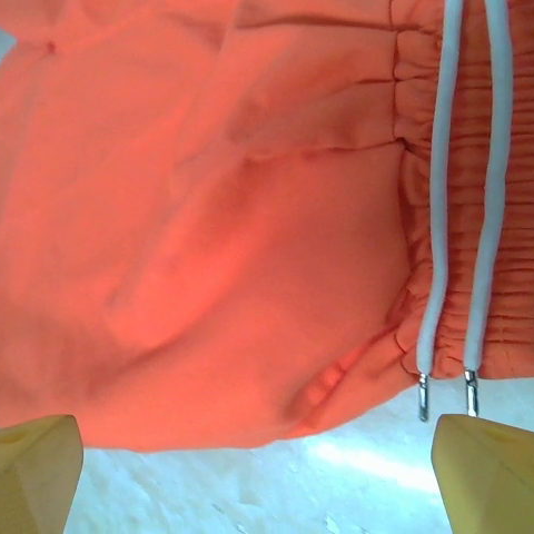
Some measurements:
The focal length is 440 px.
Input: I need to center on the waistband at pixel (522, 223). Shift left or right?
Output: From what I can see, right.
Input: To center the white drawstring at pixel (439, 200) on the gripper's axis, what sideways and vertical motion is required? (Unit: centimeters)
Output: You'd move 5.5 cm to the right and 3.5 cm up.
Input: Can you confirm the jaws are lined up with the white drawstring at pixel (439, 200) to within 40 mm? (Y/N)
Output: N
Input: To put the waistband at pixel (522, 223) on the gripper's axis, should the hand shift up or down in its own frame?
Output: For pointing at the waistband at pixel (522, 223), the required vertical shift in the gripper's frame is up.
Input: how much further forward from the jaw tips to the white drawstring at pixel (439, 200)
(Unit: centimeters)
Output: That'd be 5.8 cm.
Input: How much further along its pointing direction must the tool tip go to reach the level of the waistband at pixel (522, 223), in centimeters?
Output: About 4.9 cm.
